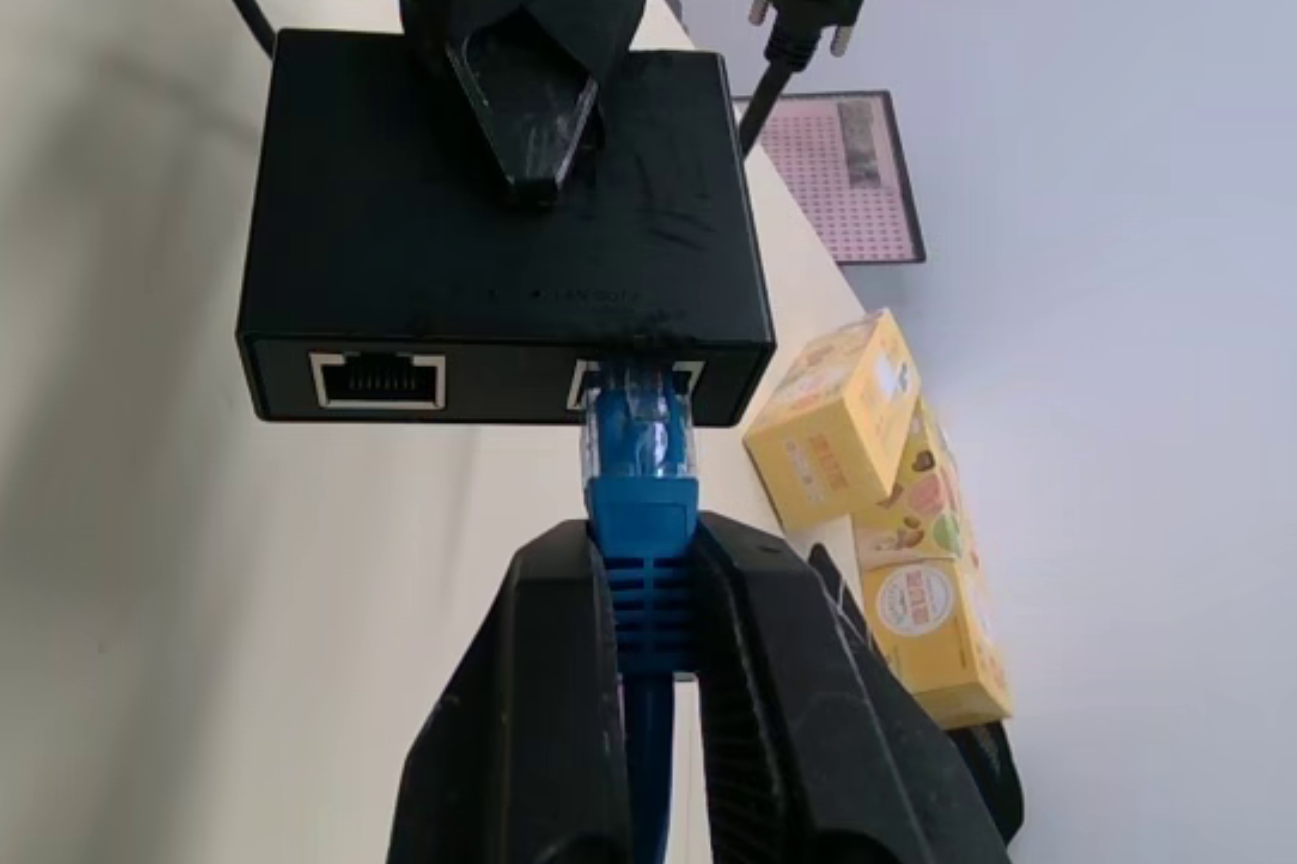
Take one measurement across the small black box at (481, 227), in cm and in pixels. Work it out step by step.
Actual span ≈ 5.9 cm
Edge pixels: (251, 225), (751, 231)
Span in the image = √((751 - 251)² + (231 - 225)²) = 500 px
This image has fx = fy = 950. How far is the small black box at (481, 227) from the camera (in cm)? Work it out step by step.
Distance = focal length · actual span / span in the image = 950 · 5.9 / 500 = 11.2 cm
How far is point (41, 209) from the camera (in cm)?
20.4
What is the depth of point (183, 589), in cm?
20.3
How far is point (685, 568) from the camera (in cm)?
9.5
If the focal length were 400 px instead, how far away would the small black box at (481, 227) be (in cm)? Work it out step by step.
Distance = focal length · actual span / span in the image = 400 · 5.9 / 500 = 4.7 cm
